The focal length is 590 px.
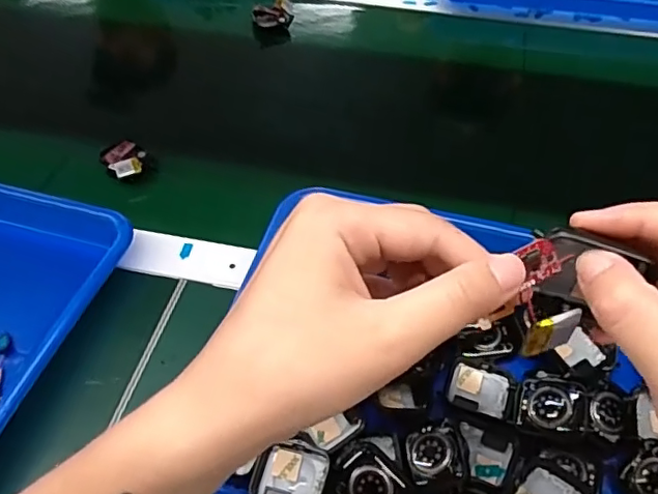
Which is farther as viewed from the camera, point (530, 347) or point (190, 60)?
point (190, 60)

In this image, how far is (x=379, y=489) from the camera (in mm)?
309

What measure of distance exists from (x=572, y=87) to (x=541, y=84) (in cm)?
5.5

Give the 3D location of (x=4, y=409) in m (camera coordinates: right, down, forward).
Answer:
(-0.199, 0.100, 0.367)

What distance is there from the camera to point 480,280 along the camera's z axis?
186 millimetres

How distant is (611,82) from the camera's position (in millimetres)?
963

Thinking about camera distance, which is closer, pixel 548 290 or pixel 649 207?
pixel 649 207

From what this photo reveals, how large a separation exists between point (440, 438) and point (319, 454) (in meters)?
0.07

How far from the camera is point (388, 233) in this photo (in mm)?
193

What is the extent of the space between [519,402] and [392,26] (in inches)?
26.42

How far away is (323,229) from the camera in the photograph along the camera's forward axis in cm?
18.8

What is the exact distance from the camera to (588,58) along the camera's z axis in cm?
98.5

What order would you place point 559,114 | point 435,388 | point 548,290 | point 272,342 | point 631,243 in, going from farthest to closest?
1. point 559,114
2. point 435,388
3. point 548,290
4. point 631,243
5. point 272,342

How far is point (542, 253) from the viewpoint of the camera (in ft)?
0.66

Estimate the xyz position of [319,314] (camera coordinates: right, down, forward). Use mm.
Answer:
(-3, 20, 175)

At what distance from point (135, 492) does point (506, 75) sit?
1.03 meters

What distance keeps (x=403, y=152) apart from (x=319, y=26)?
463 millimetres

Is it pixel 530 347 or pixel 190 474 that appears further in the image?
pixel 530 347

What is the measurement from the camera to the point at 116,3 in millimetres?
1372

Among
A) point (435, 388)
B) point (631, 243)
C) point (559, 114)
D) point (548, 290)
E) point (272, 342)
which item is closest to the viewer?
point (272, 342)

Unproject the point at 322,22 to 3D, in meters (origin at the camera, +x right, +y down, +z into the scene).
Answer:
(-0.006, -0.264, 0.710)

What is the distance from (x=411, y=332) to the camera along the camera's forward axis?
17.6 centimetres

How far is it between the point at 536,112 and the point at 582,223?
928mm
